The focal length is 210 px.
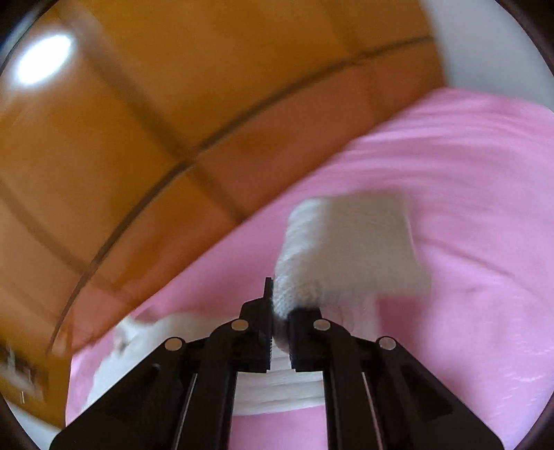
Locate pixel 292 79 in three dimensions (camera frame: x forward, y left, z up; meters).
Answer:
(0.288, -0.029, 0.246)

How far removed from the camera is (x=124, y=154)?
0.851 ft

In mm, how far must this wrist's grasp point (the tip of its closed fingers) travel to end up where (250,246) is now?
244

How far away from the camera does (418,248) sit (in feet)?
0.682

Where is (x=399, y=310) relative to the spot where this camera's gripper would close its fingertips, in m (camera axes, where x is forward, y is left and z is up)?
(0.041, -0.121, -0.044)

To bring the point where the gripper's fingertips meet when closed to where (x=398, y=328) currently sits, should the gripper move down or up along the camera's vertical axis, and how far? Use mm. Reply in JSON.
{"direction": "down", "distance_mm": 59}

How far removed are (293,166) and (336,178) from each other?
8.3 centimetres

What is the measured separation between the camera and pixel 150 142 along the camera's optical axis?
27.0 cm

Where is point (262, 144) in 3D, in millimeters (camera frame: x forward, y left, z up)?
(344, 20, 143)

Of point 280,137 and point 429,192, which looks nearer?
point 429,192

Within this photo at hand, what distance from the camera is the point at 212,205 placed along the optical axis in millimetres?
377

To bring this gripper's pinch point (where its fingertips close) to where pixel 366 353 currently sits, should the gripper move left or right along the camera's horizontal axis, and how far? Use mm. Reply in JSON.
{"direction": "right", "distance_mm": 31}

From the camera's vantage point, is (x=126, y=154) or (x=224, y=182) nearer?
(x=126, y=154)

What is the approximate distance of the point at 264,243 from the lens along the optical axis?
1.170ft

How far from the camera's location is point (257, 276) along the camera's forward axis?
322 mm

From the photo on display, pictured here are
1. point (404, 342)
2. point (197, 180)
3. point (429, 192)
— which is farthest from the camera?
point (197, 180)

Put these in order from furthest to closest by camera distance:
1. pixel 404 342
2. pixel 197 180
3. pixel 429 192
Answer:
pixel 197 180, pixel 429 192, pixel 404 342

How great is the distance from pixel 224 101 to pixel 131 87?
0.153 metres

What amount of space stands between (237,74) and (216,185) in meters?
0.192

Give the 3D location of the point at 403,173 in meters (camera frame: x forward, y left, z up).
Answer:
(0.286, -0.206, 0.087)

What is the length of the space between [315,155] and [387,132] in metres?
0.169

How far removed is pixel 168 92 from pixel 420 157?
1.356 feet

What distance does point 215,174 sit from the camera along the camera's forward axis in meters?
0.345

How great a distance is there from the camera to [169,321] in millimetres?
286

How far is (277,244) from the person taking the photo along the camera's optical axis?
341 millimetres

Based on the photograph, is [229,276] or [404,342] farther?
[229,276]

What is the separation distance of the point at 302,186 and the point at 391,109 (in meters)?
0.289
